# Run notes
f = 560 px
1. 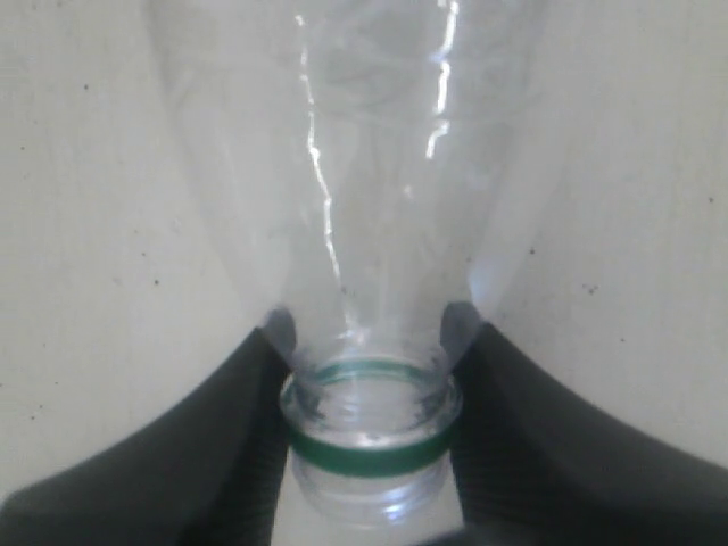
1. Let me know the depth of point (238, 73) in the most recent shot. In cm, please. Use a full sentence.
Relative to the camera, point (238, 73) in the most recent shot sits at a depth of 14.9 cm.
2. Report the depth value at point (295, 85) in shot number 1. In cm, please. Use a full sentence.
The distance between the lens and point (295, 85) in shot number 1 is 14.4 cm.
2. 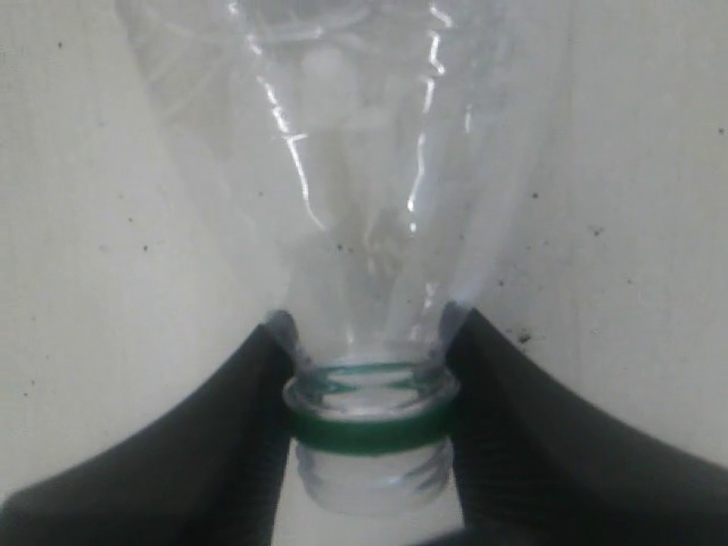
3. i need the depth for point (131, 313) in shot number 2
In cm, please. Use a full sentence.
The z-distance from the camera to point (131, 313) in shot number 2 is 16.9 cm.
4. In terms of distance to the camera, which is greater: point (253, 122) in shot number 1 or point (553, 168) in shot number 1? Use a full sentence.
For point (253, 122) in shot number 1 versus point (553, 168) in shot number 1, the deeper object is point (253, 122) in shot number 1.
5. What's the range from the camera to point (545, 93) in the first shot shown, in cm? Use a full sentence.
The picture puts point (545, 93) in the first shot shown at a depth of 12.4 cm.
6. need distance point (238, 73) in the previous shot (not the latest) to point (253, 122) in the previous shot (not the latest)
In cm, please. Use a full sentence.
Point (238, 73) in the previous shot (not the latest) and point (253, 122) in the previous shot (not the latest) are 1.3 cm apart.
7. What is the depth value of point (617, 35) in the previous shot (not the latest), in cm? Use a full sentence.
Relative to the camera, point (617, 35) in the previous shot (not the latest) sits at a depth of 11.9 cm.
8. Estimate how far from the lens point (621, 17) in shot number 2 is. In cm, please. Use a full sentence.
Along the camera's viewing axis, point (621, 17) in shot number 2 is 11.5 cm out.
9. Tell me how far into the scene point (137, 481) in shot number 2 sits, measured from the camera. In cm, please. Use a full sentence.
Point (137, 481) in shot number 2 lies at roughly 6.7 cm from the camera.
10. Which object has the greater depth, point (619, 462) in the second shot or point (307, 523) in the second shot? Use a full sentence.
For point (619, 462) in the second shot versus point (307, 523) in the second shot, the deeper object is point (307, 523) in the second shot.
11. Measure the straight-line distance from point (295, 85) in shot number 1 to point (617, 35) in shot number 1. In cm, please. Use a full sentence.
In the real scene, point (295, 85) in shot number 1 and point (617, 35) in shot number 1 are separated by 7.5 cm, point to point.
